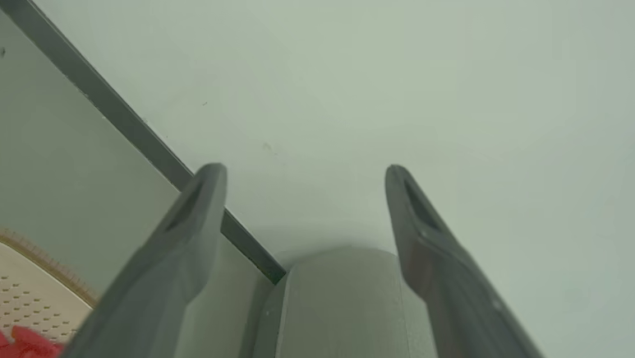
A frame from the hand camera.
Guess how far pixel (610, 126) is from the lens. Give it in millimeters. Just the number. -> 634
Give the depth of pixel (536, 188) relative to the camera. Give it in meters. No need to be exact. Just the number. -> 0.72
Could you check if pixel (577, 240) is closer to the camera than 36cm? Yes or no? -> no
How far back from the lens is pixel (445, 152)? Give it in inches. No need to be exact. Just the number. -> 27
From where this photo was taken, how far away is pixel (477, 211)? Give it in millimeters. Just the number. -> 760
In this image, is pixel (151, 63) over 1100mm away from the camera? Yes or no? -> no
